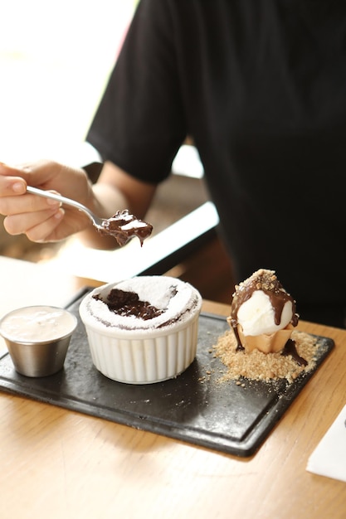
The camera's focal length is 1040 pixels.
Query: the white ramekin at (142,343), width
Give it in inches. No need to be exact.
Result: 3 in
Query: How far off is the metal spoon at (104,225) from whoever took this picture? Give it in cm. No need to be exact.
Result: 82 cm
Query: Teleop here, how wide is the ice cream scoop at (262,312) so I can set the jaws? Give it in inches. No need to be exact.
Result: 2 in
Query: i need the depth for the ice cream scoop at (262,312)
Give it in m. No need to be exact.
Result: 0.77 m
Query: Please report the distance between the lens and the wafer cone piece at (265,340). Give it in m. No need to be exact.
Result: 0.78 m
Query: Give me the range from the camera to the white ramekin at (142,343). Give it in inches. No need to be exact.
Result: 30 in
